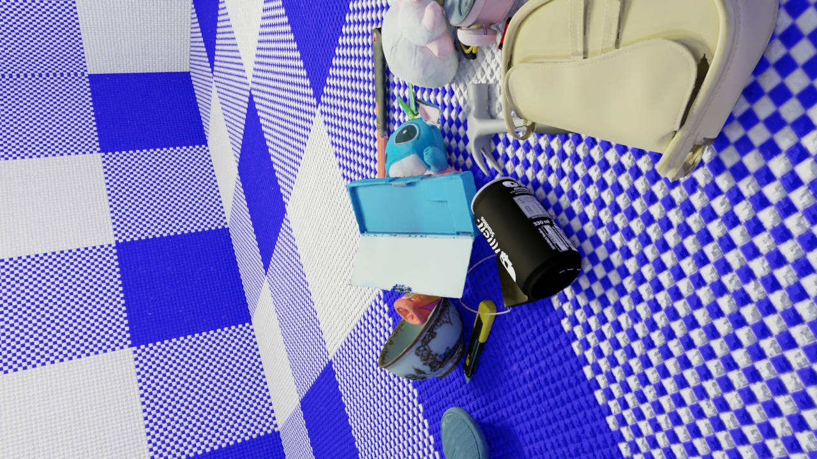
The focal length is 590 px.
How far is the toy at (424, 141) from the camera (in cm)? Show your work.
Edges: (412, 96), (412, 176)
Physical span across the line of sight ≈ 12.2 cm
Apparent span = 176 − 96 = 80 px
Distance = focal length × physical span ÷ apparent span = 590 × 12.2 ÷ 80 = 90.0 cm
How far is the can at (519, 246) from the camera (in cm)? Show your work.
Edges: (483, 186), (563, 288)
Physical span across the line of sight ≈ 16.1 cm
Apparent span = √((563 − 483)² + (288 − 186)²) = 130 px
Distance = focal length × physical span ÷ apparent span = 590 × 16.1 ÷ 130 = 73.1 cm
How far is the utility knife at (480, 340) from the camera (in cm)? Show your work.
Edges: (490, 300), (468, 381)
Physical span across the line of sight ≈ 13.3 cm
Apparent span = √((490 − 468)² + (381 − 300)²) = 84 px
Distance = focal length × physical span ÷ apparent span = 590 × 13.3 ÷ 84 = 93.4 cm
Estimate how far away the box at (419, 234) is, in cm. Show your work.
Edges: (347, 189), (475, 189)
Physical span across the line of sight ≈ 19.0 cm
Apparent span = 475 − 347 = 128 px
Distance = focal length × physical span ÷ apparent span = 590 × 19.0 ÷ 128 = 87.6 cm
